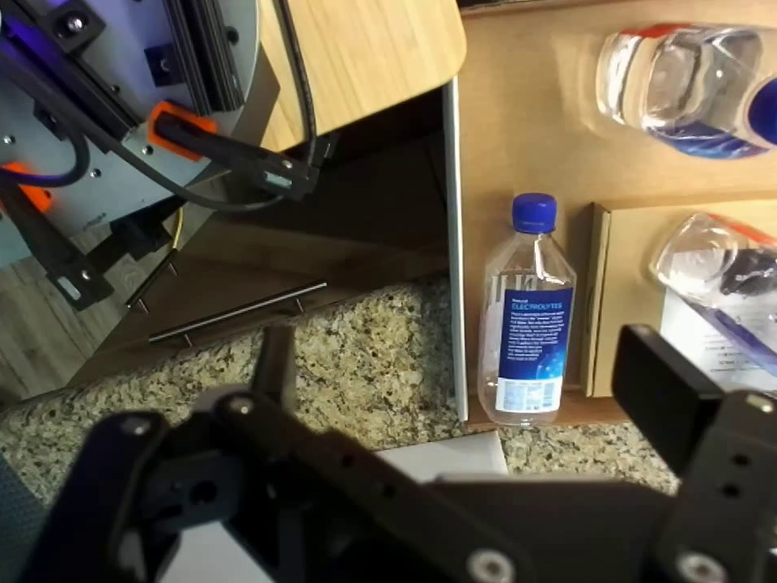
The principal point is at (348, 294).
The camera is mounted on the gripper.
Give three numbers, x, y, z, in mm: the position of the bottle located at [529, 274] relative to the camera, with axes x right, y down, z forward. (129, -13, 422)
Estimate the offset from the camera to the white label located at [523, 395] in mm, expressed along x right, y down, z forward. (134, 79, 456)
